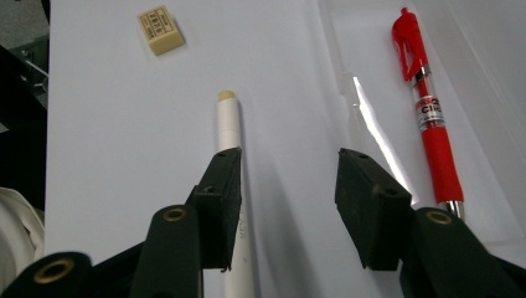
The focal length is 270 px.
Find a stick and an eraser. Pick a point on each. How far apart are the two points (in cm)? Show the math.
Stick: pixel (230, 126), depth ~ 15.2 cm
Eraser: pixel (160, 29), depth ~ 18.8 cm
Offset across the image ~ 8.9 cm
Depth offset = 18.8 - 15.2 = 3.6 cm
Distance = sqrt(offset across the image**2 + depth offset**2) = sqrt(8.9**2 + 3.6**2) = 9.6 cm
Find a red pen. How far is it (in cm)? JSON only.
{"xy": [431, 118], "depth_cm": 14.1}
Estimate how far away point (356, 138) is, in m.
0.153
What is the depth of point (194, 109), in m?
0.172
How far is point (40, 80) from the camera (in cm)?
112.7
